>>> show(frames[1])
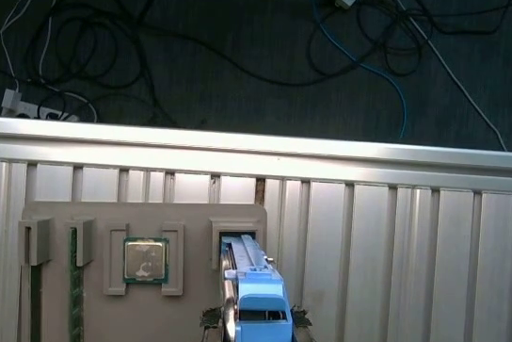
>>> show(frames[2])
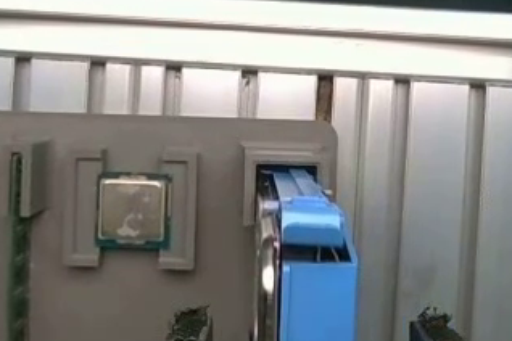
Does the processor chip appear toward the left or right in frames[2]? left
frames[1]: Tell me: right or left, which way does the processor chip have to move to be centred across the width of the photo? right
